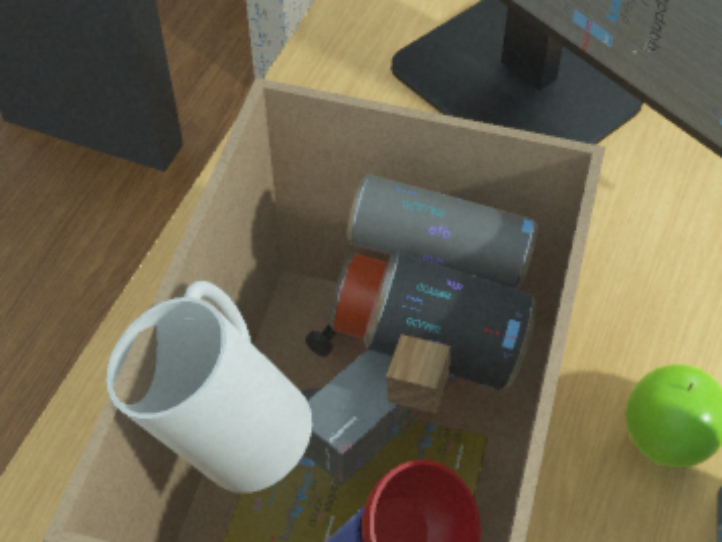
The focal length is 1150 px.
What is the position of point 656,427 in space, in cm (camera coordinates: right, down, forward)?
(22.5, 11.9, 86.2)

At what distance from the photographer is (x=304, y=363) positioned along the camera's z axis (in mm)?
969

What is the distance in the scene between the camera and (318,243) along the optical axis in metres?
0.98

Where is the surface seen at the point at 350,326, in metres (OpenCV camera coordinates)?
(-0.008, 0.045, 0.929)

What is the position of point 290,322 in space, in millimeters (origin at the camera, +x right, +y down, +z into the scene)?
(-61, 44, 994)

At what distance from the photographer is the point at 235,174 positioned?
0.83 meters

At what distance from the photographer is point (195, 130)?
222.3 cm

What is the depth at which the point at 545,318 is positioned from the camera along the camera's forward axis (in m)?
0.98

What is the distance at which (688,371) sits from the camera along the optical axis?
87.9 centimetres

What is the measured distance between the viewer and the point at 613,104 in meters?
1.15

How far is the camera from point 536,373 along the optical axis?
0.96 m

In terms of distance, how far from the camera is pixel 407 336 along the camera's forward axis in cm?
79.0
